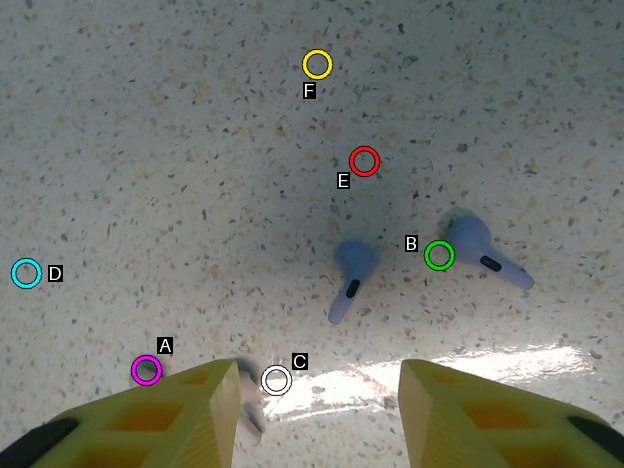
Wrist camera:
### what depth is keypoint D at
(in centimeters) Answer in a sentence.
Keypoint D lies at roughly 18.3 centimeters from the camera.

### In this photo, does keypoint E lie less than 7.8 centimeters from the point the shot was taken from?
no

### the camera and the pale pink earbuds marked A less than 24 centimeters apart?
yes

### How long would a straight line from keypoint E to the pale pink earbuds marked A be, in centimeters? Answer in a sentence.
Taking depth into account, keypoint E and the pale pink earbuds marked A are 13.0 centimeters apart.

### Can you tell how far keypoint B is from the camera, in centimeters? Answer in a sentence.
The distance from the camera to keypoint B is 14.1 centimeters.

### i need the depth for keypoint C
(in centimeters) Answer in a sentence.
The distance between the lens and keypoint C is 16.0 centimeters.

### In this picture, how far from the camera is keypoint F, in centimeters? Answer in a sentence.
Along the camera's viewing axis, keypoint F is 14.4 centimeters out.

